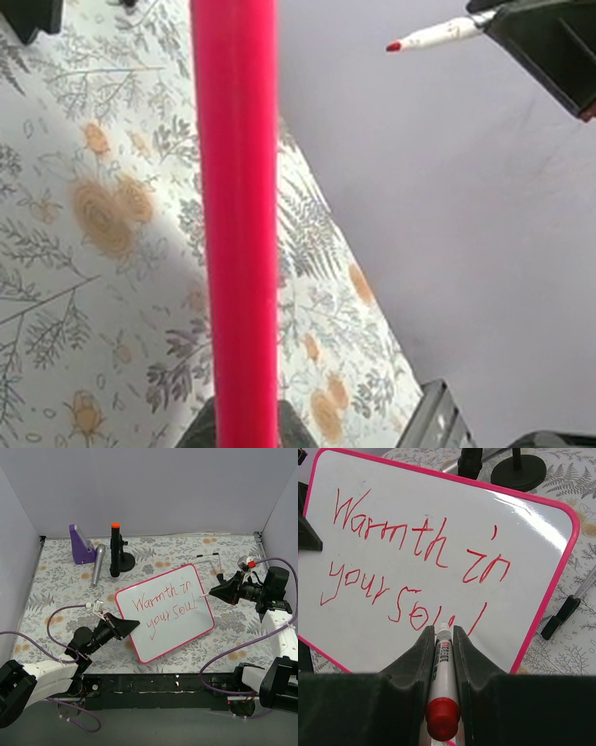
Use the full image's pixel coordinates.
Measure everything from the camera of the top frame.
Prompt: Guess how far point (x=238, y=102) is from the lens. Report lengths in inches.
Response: 2.5

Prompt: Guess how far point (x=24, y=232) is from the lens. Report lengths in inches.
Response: 13.5

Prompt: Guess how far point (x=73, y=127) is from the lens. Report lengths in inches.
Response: 16.6

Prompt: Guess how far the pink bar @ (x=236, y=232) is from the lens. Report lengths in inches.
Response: 2.7

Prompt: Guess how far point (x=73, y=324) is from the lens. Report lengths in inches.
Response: 13.5

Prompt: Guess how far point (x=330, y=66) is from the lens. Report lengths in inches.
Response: 30.8

